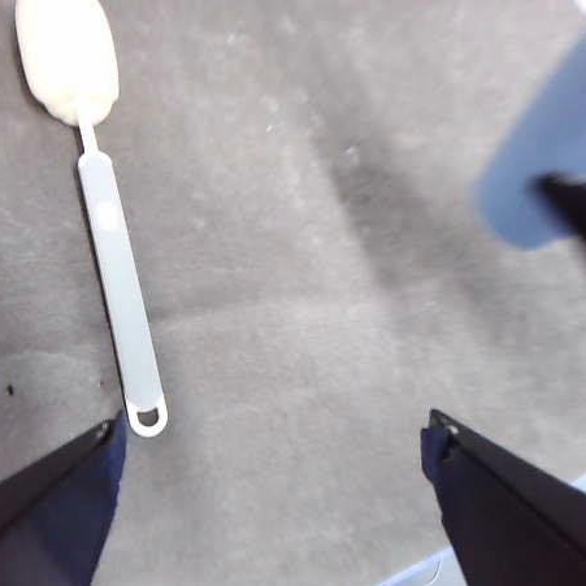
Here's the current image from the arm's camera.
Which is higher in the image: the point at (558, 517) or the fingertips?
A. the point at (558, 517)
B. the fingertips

B. the fingertips

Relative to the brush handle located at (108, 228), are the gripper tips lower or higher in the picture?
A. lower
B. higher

A. lower

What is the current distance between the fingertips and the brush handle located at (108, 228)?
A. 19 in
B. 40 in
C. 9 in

C. 9 in

